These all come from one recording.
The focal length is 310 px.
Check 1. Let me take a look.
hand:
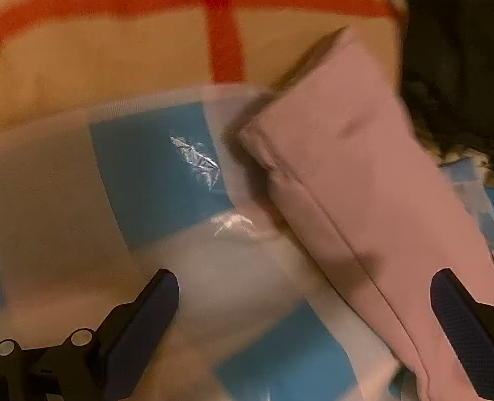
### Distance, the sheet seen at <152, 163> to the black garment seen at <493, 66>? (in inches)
13.9 inches

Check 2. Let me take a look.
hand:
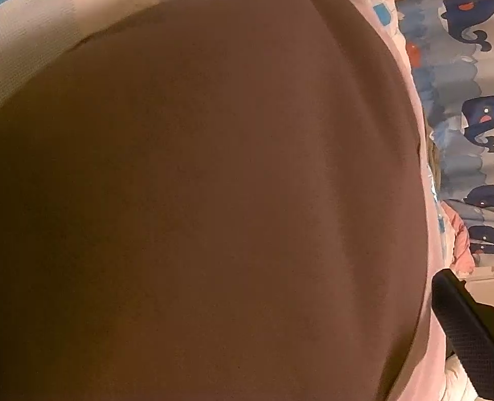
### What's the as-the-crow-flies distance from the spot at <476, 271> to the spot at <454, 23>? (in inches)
58.3 inches

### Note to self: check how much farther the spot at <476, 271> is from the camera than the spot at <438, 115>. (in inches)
23.6 inches

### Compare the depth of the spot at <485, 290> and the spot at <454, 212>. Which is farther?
the spot at <485, 290>

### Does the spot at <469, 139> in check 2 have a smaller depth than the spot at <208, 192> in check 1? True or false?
false

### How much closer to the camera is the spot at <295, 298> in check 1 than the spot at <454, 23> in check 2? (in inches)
22.2 inches

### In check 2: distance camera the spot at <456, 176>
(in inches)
42.6 inches

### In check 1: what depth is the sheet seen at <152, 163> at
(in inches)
5.2 inches

